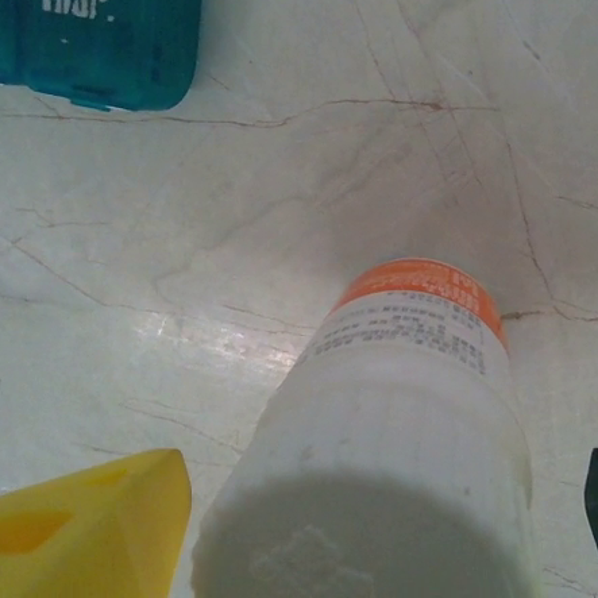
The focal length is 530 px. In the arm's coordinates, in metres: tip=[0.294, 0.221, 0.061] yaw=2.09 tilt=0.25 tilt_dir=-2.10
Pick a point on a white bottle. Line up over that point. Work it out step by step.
White bottle: pixel (378, 483)
Where the gripper would land: (410, 365)
Error right in the picture ≈ 0.002 m
Error up in the picture ≈ 0.020 m, after correcting for the viewing angle (in raw pixels, the point is below the landing spot)
Picture right, in the arm's axes = (cos(yaw), sin(yaw)) = (cos(2.09), sin(2.09)) = (-0.496, 0.868)
Picture up, in the arm's axes = (-sin(yaw), cos(yaw)) = (-0.868, -0.496)
Move = error right · picture right + error up · picture up = 0.002 · (-0.496, 0.868) + 0.020 · (-0.868, -0.496) = (-0.018, -0.008) m
New position = tip + move = (0.294, 0.221) + (-0.018, -0.008) = (0.276, 0.213) m
Distance to move = √((-0.018)² + (-0.008)²) = 0.01970 m
Lined up before moving (within 0.02 m)? 0.01970 < 0.02, so yes
